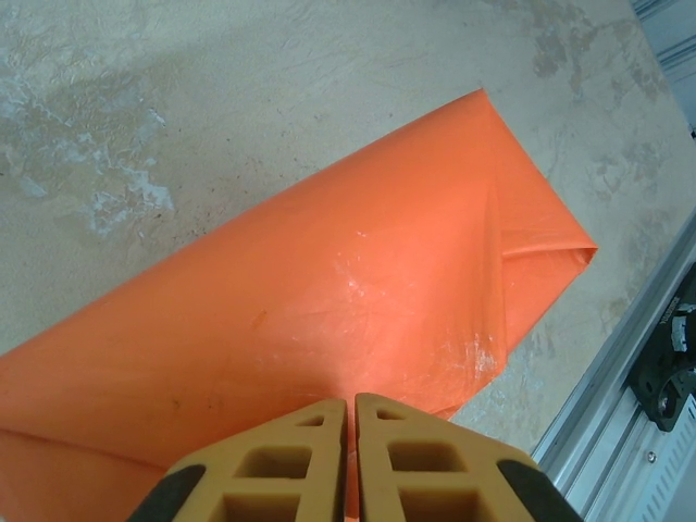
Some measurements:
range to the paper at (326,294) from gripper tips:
3 cm
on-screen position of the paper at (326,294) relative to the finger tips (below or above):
above
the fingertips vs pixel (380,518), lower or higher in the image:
higher
